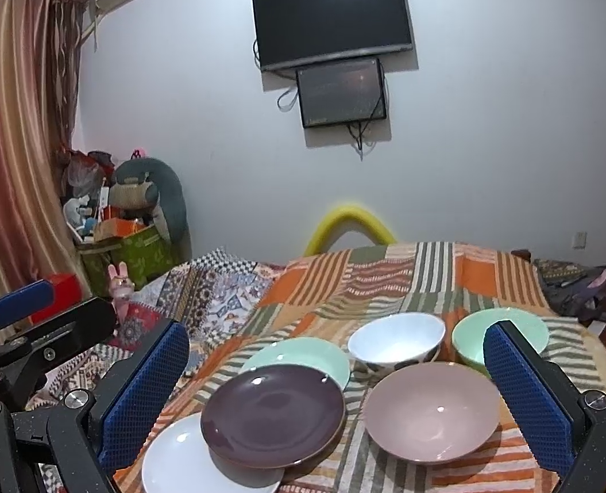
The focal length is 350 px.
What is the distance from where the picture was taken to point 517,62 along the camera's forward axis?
1.296 m

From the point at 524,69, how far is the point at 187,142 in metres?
1.794

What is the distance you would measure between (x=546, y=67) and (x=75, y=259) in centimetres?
260.6

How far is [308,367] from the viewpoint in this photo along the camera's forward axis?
50.3 centimetres

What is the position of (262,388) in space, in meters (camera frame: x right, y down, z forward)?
(-0.062, 0.205, 0.488)

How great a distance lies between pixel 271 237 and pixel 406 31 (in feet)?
4.054

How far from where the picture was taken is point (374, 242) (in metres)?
1.756

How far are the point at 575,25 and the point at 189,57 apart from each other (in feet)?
6.787

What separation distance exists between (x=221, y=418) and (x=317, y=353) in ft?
0.683

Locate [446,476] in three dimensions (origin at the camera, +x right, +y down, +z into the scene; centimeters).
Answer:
(14.7, 25.2, 30.3)

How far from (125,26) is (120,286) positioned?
1.658m

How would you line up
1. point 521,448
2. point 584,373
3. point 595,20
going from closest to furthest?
point 521,448 < point 584,373 < point 595,20

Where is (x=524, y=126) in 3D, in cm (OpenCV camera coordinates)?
(105.5, -56.9, 139.1)

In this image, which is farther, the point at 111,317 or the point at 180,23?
the point at 180,23

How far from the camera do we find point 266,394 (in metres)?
0.477

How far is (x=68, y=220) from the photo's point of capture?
5.581 ft

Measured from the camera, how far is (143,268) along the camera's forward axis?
5.484 ft

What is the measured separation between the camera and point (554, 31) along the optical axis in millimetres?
1178

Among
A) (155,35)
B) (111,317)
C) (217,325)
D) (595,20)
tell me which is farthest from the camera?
(155,35)

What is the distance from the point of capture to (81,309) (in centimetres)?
12.4

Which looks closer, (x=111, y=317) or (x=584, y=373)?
(x=111, y=317)

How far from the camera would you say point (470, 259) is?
854mm
